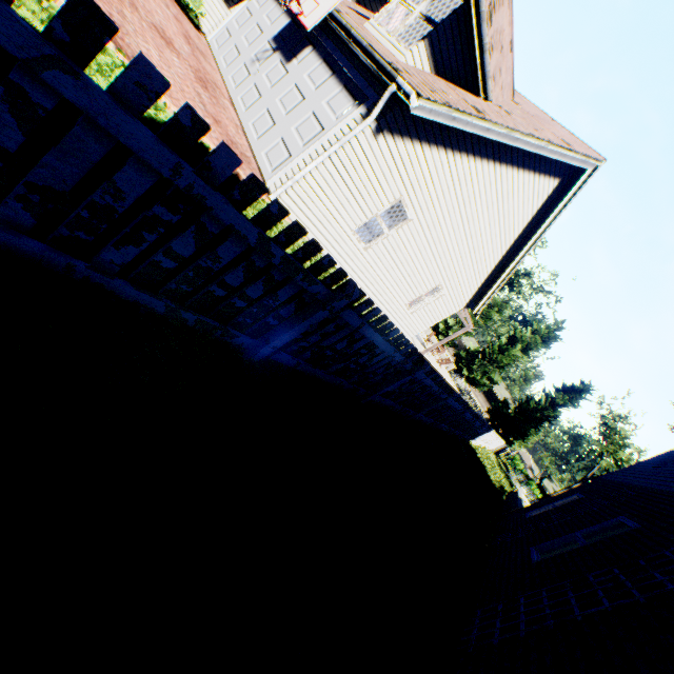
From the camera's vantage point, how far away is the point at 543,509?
10.0 metres

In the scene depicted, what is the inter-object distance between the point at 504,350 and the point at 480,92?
35.6 m

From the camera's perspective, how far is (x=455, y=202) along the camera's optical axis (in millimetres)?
9453

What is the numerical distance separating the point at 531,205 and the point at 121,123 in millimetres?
12261

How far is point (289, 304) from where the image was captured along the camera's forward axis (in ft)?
9.03

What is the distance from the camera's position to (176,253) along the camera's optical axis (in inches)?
77.7

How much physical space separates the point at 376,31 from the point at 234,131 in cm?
415

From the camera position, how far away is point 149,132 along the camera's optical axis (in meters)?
1.41

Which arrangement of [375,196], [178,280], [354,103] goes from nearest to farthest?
[178,280], [354,103], [375,196]

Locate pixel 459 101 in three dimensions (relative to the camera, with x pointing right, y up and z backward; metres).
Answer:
(2.58, 4.94, -7.07)

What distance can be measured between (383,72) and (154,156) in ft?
22.8

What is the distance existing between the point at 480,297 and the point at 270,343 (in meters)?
13.6

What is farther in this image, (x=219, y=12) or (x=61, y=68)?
(x=219, y=12)

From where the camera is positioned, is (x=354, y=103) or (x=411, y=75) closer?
(x=411, y=75)

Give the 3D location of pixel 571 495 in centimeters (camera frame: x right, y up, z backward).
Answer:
(696, -471, -1001)

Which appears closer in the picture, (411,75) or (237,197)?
(237,197)

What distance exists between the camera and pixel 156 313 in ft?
7.59

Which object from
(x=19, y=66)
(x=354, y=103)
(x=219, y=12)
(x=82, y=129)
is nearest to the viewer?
(x=19, y=66)

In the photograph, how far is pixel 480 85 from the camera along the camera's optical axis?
26.3ft

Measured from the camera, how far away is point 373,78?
23.8 ft

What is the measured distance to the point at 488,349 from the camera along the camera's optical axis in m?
40.5

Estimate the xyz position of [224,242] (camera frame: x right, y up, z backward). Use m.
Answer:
(-0.68, 0.57, -2.03)

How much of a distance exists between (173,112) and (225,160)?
16.1 feet
